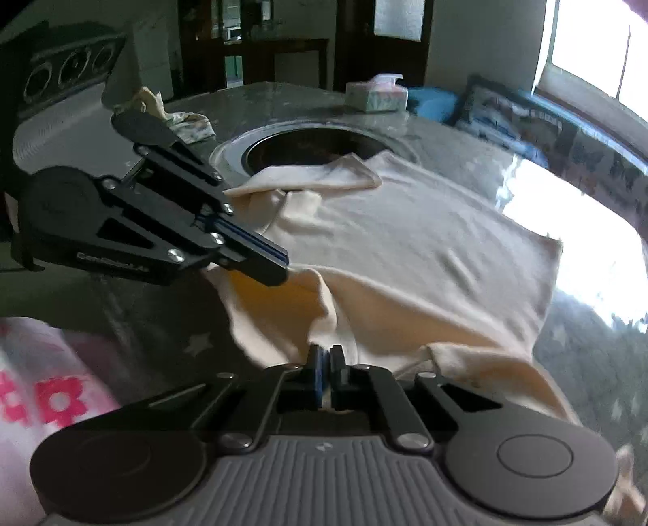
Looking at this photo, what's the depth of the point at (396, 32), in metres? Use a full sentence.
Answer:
From the viewpoint of this photo, the point at (396, 32) is 1.890m away.
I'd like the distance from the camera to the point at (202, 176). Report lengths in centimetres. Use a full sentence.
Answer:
The estimated depth of the point at (202, 176) from the camera is 16.1cm.
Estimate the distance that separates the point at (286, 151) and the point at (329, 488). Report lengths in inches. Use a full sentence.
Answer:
The distance of the point at (286, 151) from the point at (329, 488) is about 18.0in.
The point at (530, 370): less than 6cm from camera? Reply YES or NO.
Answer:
NO
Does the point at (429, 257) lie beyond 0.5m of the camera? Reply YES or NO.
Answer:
NO
